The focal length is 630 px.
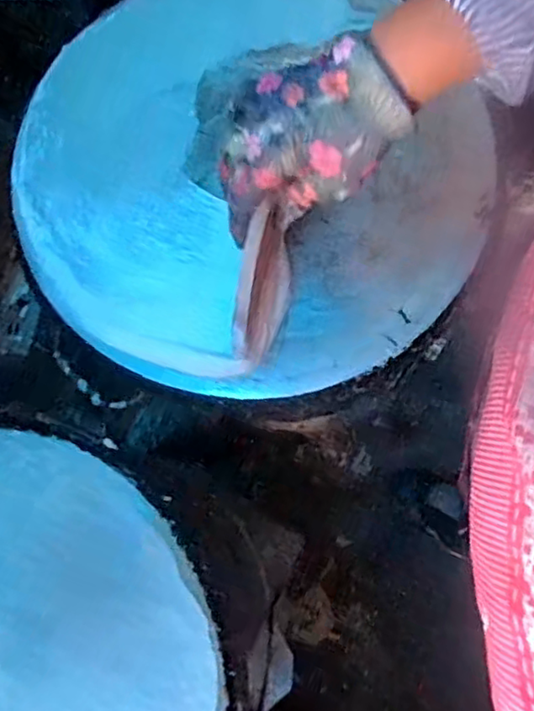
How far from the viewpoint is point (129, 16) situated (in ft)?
1.700

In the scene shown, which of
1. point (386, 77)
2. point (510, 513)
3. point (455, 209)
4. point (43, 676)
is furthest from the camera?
point (455, 209)

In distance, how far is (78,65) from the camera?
0.512m

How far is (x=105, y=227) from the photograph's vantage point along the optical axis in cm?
48.5

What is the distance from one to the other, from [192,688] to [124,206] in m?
0.335

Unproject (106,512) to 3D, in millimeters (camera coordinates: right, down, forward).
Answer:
(-107, 104, 446)

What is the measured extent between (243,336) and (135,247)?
0.136 meters

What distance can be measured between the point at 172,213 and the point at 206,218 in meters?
0.026

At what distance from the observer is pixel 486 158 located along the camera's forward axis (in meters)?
0.474

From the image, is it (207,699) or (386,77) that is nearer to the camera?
(386,77)

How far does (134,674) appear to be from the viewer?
1.368ft

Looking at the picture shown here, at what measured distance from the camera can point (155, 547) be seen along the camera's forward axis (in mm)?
436

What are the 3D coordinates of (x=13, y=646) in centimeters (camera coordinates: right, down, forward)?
(-15.7, 18.1, 42.5)

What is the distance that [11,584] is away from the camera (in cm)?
43.6

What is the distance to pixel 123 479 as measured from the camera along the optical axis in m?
0.452

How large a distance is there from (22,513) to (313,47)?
1.337 feet

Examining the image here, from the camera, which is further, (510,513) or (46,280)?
(46,280)

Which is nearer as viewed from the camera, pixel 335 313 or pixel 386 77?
pixel 386 77

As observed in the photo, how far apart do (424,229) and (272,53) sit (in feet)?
0.617

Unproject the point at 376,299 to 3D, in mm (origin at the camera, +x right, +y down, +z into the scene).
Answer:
(80, -42, 457)

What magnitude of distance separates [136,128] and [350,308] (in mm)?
221

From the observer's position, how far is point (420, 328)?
18.00 inches

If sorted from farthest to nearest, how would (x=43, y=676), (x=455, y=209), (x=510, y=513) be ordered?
(x=455, y=209) > (x=43, y=676) > (x=510, y=513)
